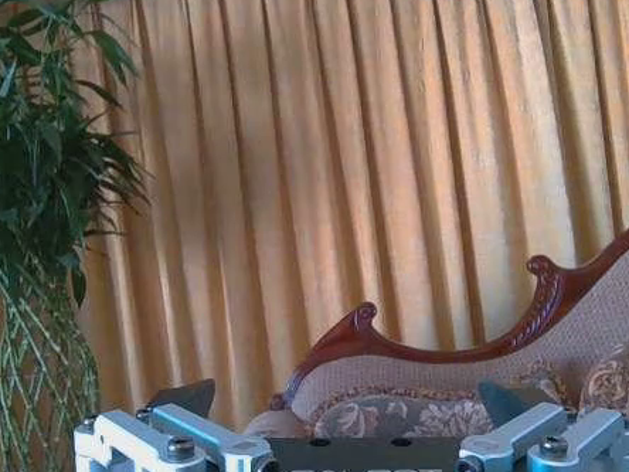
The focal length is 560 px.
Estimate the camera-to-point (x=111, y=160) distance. The depth of point (x=111, y=160) is 6.3 feet.
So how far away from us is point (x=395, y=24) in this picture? From where the picture was taken, point (x=395, y=24) is about 7.7 feet away.
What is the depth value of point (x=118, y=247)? In camera coordinates, point (x=118, y=247) has a depth of 7.9 feet.
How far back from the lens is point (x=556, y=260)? The z-distance from the camera to point (x=556, y=260) is 7.1 feet.
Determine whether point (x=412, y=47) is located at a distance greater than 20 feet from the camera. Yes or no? No
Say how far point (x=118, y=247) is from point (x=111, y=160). From point (x=118, y=247) to point (x=111, y=160) it is 2.0 feet.
